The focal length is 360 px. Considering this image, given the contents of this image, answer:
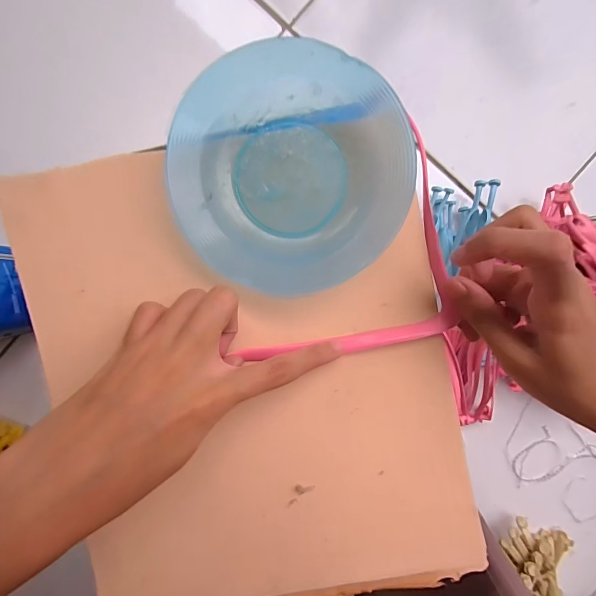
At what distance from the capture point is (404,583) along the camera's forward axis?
0.22 meters

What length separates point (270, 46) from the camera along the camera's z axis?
0.19 metres

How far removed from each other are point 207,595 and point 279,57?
31.3 cm

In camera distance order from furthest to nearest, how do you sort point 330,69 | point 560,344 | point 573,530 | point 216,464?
1. point 573,530
2. point 216,464
3. point 330,69
4. point 560,344

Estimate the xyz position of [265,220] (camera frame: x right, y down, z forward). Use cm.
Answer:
(-1.9, -4.5, 20.9)

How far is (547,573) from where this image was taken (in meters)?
0.43

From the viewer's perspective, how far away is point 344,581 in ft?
0.71

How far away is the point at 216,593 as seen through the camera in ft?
0.71

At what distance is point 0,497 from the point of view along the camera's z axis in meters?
0.14

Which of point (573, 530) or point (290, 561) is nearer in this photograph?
point (290, 561)

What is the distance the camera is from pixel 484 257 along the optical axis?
0.16 metres

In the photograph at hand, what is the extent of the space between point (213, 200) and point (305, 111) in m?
0.07

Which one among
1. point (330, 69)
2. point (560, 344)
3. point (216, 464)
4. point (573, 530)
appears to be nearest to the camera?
point (560, 344)

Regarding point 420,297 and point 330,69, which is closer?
point 330,69

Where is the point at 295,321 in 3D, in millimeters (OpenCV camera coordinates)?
(-1, 14, 218)

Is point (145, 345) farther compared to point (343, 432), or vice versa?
point (343, 432)

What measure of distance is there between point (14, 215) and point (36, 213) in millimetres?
12

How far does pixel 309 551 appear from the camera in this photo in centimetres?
22.1

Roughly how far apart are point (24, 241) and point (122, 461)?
0.15 meters

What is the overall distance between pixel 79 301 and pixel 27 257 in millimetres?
40

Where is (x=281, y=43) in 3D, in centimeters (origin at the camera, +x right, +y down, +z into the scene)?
(-0.9, -13.4, 18.8)

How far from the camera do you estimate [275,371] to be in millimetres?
190
